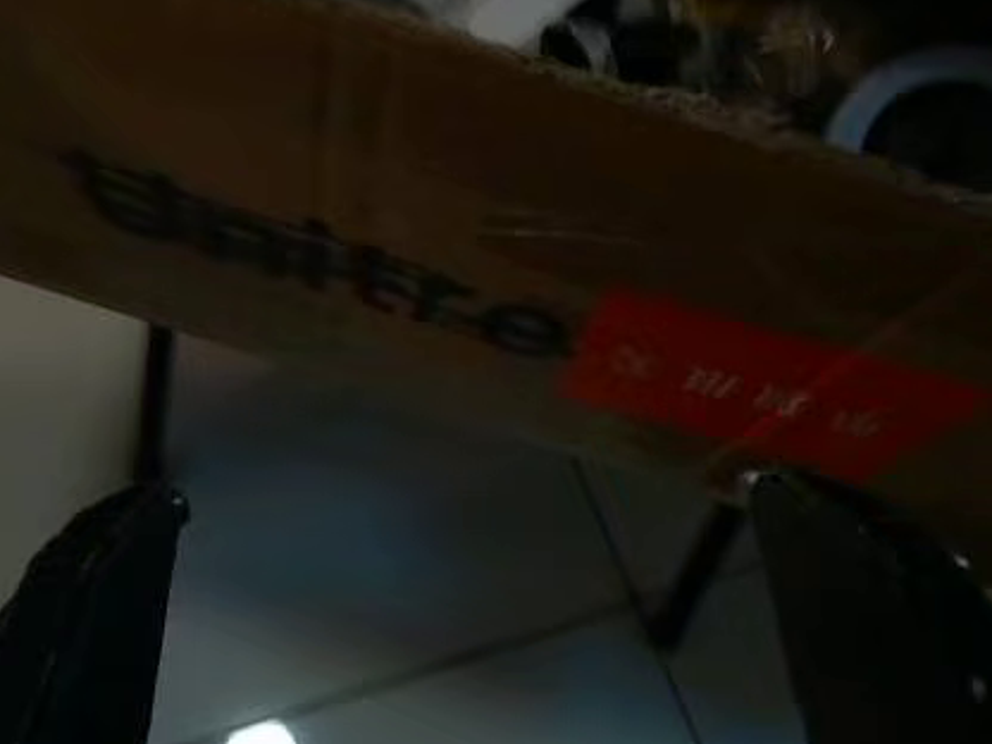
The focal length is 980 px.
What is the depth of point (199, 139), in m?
0.261
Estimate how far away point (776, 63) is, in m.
0.341
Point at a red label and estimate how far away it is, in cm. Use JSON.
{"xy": [783, 397], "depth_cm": 28.1}
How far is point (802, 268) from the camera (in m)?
0.228
